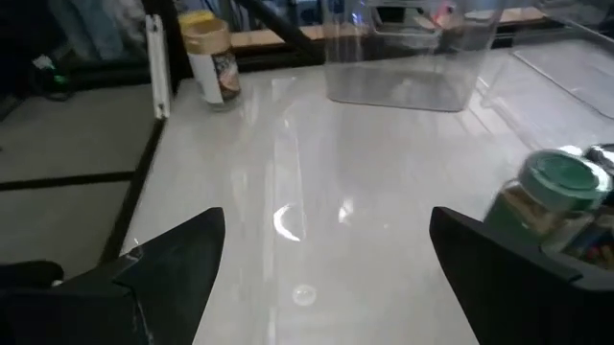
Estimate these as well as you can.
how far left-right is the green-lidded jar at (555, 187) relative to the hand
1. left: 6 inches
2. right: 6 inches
2. right: 6 inches
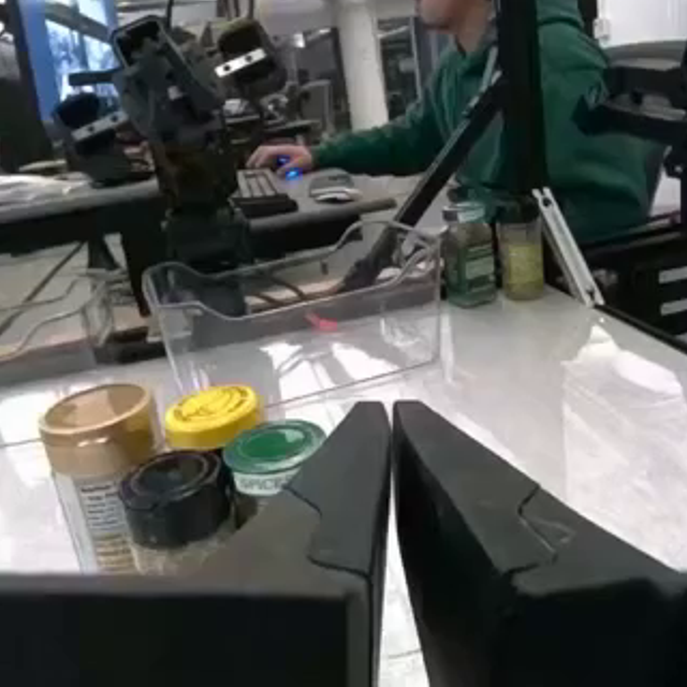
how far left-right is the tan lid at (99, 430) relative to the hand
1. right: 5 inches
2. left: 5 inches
2. left: 5 inches
